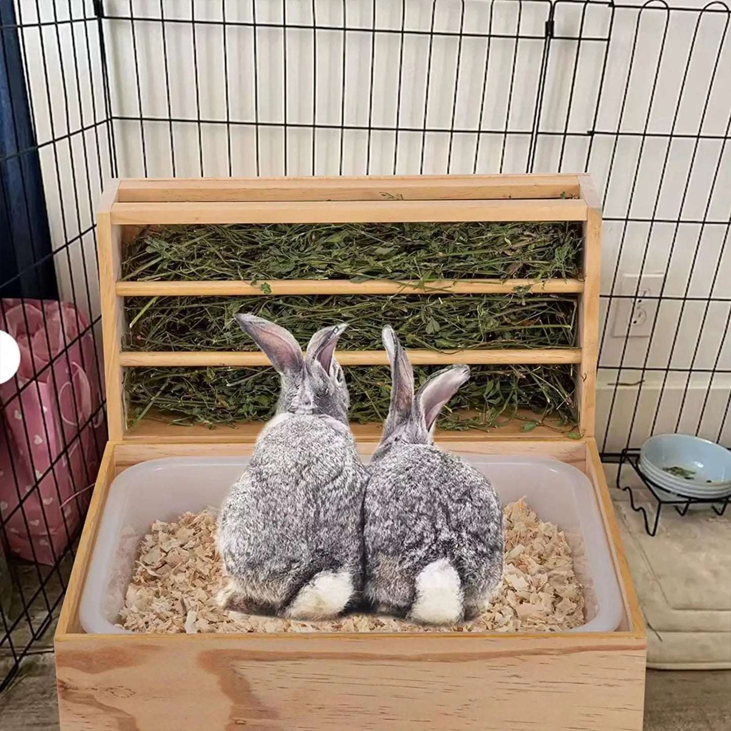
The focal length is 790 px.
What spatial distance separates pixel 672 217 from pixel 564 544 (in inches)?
36.4

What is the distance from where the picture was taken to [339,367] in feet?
3.72

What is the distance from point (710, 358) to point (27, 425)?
1.53 metres

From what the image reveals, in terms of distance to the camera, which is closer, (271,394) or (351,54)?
(271,394)

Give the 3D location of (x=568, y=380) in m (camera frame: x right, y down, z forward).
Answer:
(0.33, 0.02, 1.30)

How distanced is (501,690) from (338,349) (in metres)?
0.54

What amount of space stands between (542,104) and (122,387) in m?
1.03

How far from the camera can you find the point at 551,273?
4.03ft

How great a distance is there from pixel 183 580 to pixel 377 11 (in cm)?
114

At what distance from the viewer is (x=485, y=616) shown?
3.29 feet

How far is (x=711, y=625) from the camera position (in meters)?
1.50

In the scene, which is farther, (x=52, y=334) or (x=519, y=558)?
(x=52, y=334)

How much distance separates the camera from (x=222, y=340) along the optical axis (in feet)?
4.03

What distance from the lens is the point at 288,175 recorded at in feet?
5.49

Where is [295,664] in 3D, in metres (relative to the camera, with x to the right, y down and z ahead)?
(-0.08, 0.35, 0.92)

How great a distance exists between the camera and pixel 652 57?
1.61 metres

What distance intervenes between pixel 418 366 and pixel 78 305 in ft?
2.98

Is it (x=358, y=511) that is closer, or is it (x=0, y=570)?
(x=358, y=511)

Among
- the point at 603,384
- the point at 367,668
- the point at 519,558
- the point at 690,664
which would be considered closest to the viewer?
the point at 367,668

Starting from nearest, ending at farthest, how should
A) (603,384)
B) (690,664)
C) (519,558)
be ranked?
(519,558), (690,664), (603,384)

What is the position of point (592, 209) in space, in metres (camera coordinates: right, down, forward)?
(0.34, -0.24, 1.20)

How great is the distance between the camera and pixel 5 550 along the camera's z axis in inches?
60.8

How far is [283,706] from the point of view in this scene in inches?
36.5
